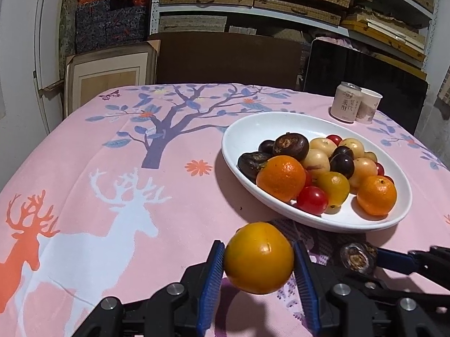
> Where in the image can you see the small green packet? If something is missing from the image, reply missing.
missing
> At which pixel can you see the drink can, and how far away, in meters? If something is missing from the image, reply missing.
(347,107), 0.471 m
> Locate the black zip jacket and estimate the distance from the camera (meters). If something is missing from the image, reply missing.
missing
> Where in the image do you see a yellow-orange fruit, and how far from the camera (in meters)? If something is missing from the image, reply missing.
(258,257), 0.102 m
